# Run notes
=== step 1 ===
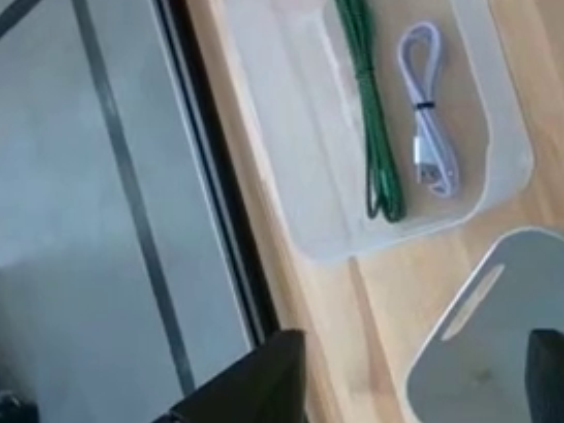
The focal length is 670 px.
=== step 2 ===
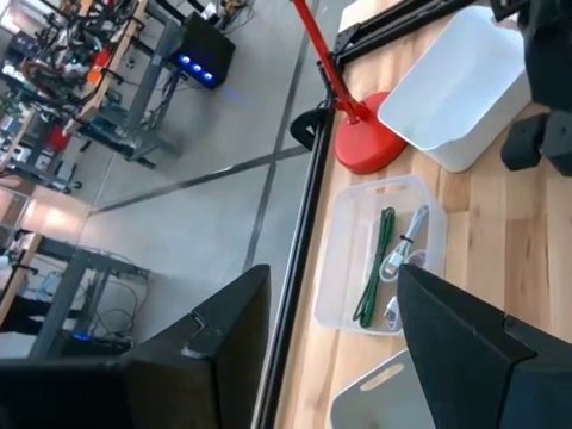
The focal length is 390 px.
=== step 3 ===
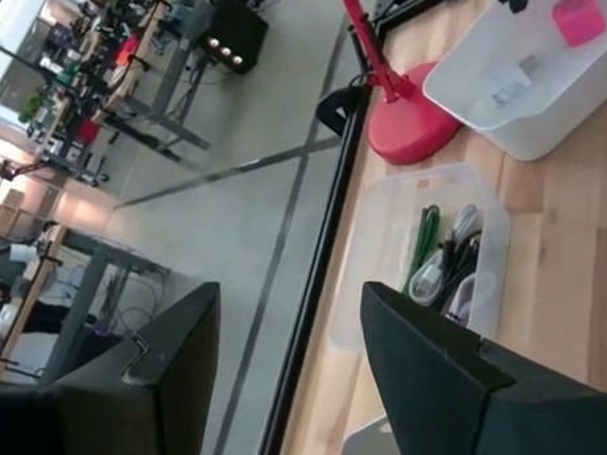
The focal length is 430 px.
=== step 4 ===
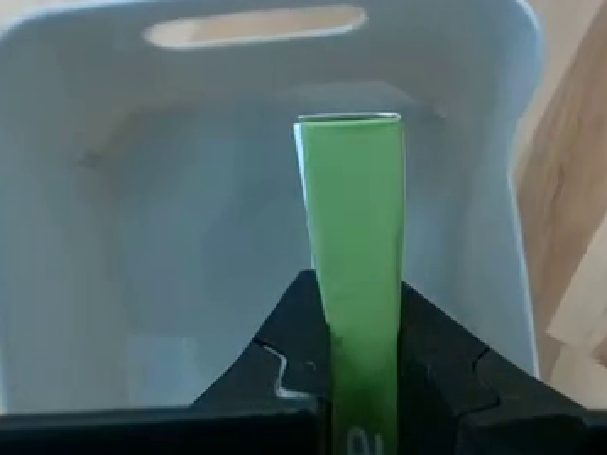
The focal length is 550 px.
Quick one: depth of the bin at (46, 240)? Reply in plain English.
That's 16 cm.

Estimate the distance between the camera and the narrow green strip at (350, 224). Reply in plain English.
Estimated at 8 cm.

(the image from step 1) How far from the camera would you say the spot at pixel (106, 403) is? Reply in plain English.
The camera is 247 cm from the spot at pixel (106, 403).

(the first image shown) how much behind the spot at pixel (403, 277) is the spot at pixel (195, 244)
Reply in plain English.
By about 158 cm.

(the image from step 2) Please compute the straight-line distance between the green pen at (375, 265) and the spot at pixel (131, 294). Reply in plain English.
Roughly 300 cm in a straight line.

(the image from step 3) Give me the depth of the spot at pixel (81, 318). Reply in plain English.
It's roughly 259 cm from the lens.

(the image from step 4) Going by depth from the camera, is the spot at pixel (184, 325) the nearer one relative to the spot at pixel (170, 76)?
no

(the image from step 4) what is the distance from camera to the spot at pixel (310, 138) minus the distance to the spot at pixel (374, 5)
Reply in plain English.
That's about -7 cm.

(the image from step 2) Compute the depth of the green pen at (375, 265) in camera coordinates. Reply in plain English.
Its depth is about 55 cm.

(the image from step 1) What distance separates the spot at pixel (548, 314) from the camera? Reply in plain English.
About 39 cm from the camera.

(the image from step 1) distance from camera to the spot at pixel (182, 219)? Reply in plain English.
I'd say 207 cm.

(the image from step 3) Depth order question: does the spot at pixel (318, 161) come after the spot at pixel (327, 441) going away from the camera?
yes

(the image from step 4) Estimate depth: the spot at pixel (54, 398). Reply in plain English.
Its depth is about 15 cm.

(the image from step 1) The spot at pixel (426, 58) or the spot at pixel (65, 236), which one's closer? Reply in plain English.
Going with the spot at pixel (426, 58).

